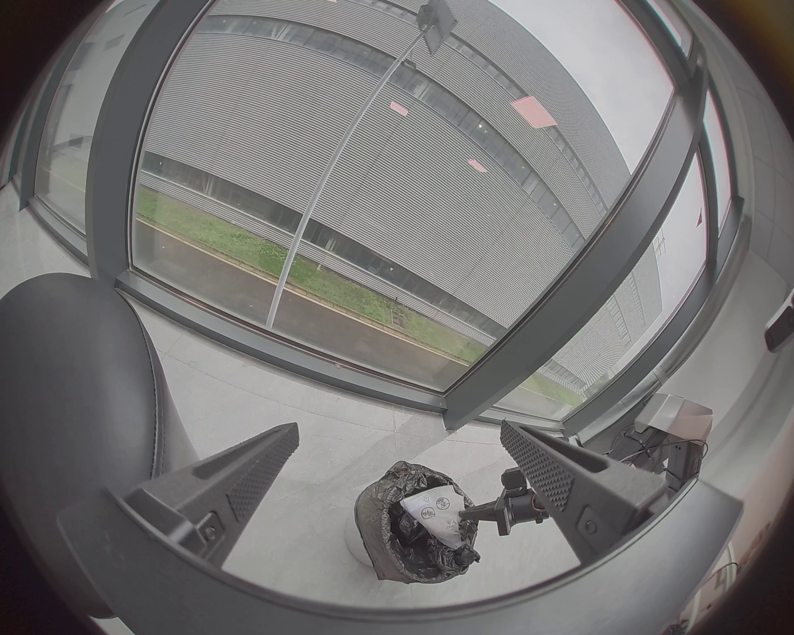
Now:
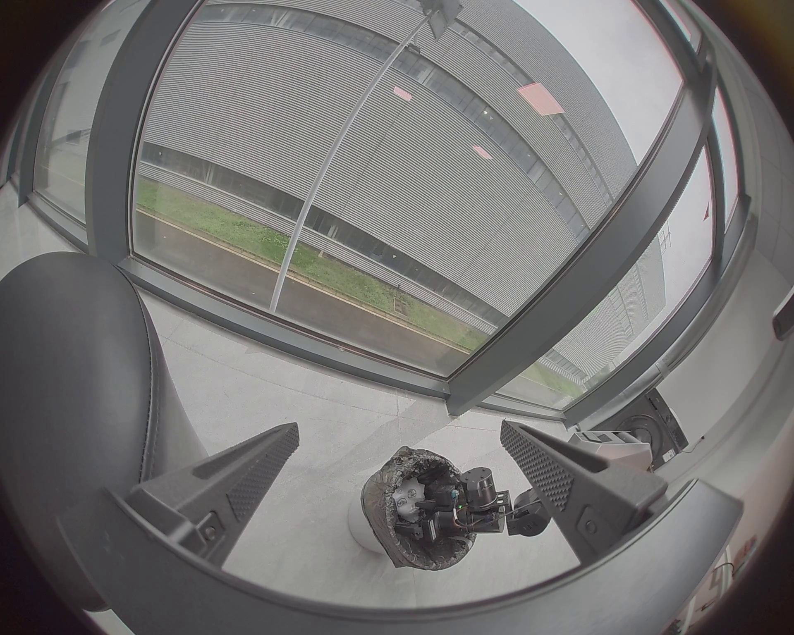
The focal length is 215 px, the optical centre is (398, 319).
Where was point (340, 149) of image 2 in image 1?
[338, 163]
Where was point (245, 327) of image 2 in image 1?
[242, 339]
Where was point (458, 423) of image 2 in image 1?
[456, 437]
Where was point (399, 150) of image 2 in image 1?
[395, 164]
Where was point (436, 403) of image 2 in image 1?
[433, 418]
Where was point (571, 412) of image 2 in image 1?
[570, 423]
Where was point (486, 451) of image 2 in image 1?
[484, 464]
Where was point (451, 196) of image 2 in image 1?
[447, 209]
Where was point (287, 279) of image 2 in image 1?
[284, 292]
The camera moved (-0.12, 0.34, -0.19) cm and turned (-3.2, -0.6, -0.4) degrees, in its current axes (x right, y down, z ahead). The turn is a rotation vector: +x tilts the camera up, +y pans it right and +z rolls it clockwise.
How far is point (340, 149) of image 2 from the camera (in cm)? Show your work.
In image 1: (338, 163)
Lens distortion: too large to triangulate
Estimated depth ≈ 41.5 cm
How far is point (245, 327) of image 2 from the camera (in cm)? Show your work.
In image 1: (242, 339)
Lens distortion: too large to triangulate
Estimated depth ≈ 57.4 cm
